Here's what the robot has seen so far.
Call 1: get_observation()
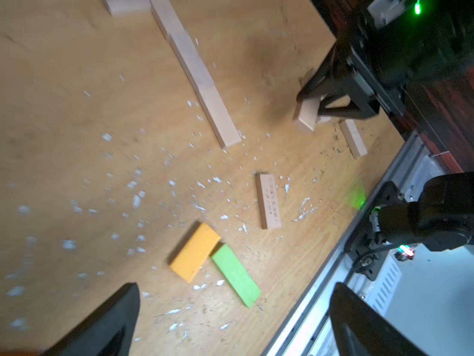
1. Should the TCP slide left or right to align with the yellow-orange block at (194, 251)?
left
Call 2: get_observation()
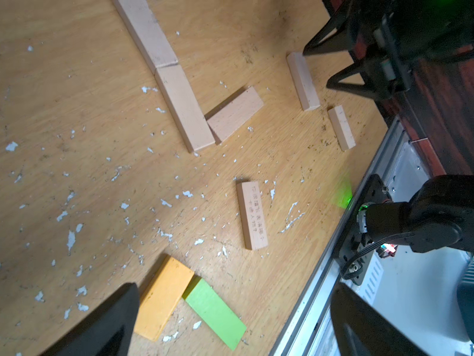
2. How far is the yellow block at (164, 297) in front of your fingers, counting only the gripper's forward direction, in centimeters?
5.2
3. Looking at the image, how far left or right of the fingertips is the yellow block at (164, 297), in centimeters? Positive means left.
5.9
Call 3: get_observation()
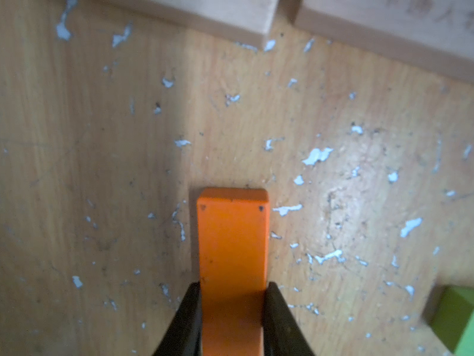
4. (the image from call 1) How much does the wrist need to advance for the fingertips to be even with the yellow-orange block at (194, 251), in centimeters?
11.1
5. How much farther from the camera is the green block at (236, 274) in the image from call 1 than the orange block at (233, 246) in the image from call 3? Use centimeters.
16.9
